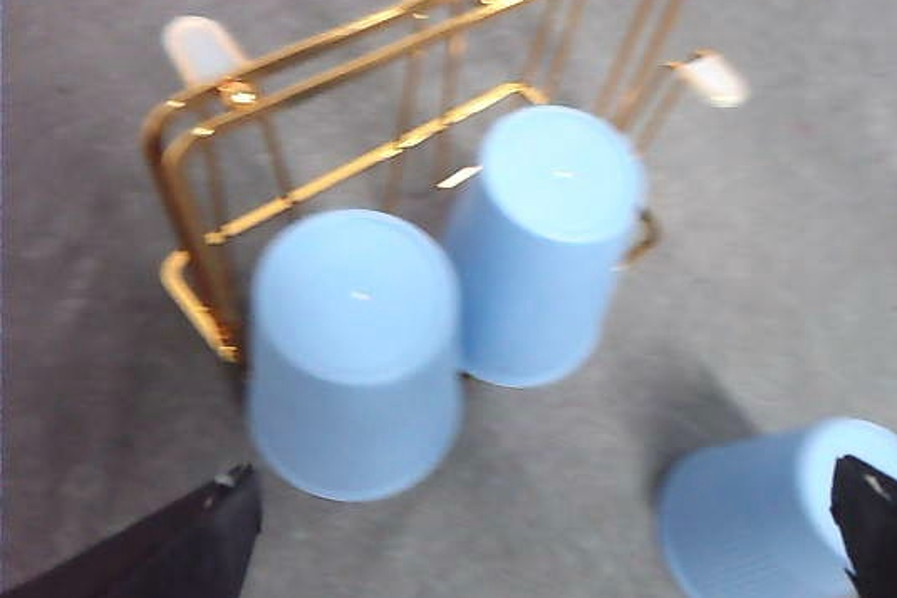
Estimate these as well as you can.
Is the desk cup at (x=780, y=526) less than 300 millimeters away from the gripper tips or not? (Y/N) Y
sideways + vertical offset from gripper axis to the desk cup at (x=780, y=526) right 87 millimeters and down 112 millimeters
